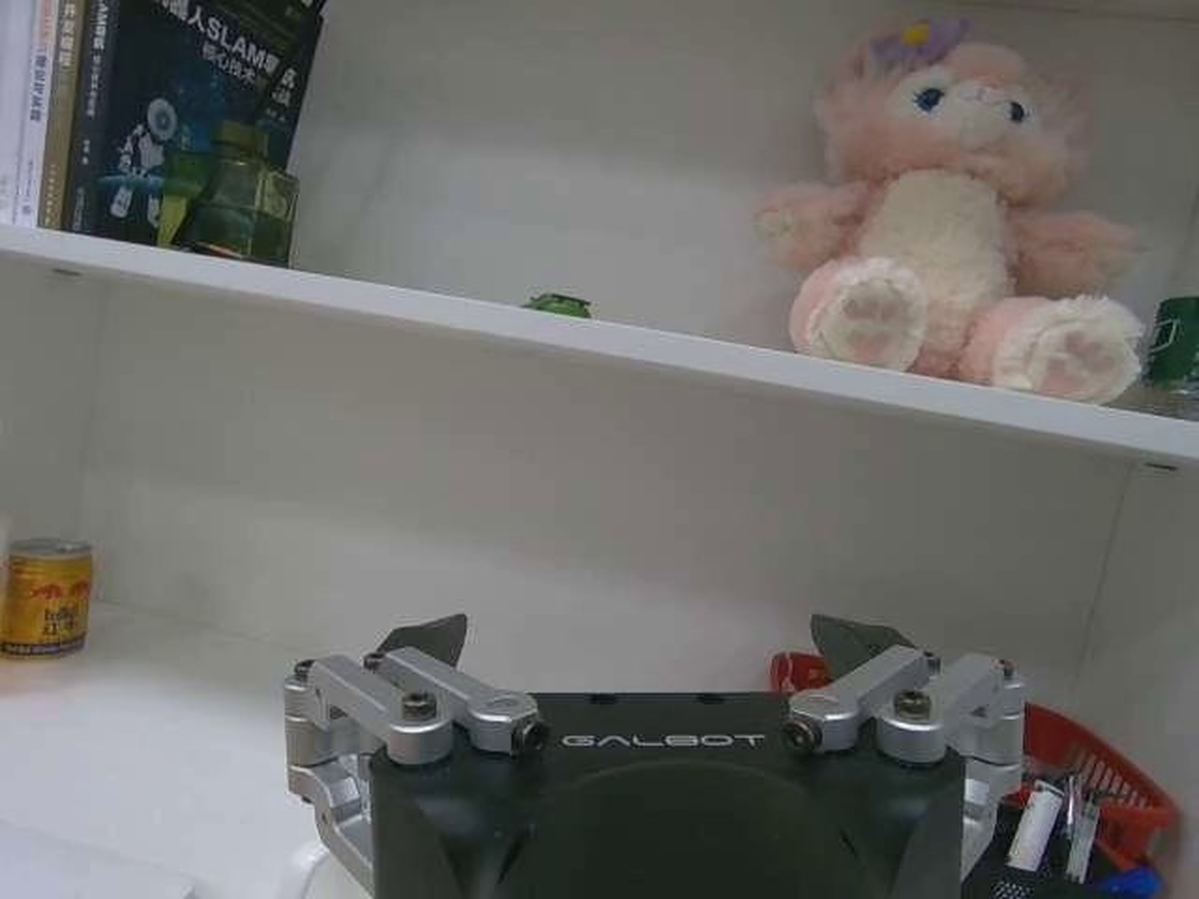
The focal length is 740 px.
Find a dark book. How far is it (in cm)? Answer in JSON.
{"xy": [193, 64], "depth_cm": 58.1}
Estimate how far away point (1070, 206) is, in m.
0.588
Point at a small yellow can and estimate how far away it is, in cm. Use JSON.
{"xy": [44, 617], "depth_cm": 60.7}
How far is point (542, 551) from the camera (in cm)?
68.3
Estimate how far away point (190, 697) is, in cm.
60.2
